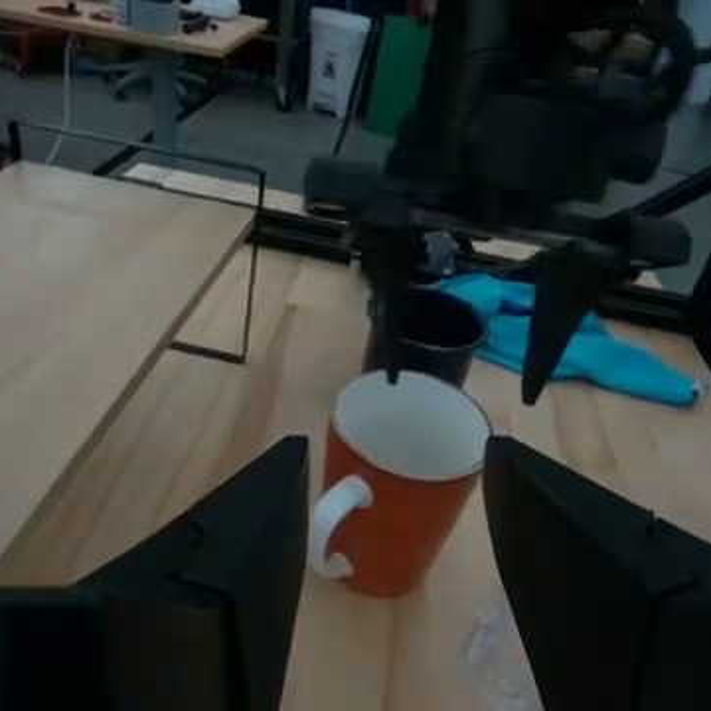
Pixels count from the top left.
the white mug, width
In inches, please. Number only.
3.3

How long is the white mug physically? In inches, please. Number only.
5.6

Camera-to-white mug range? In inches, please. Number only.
13.4

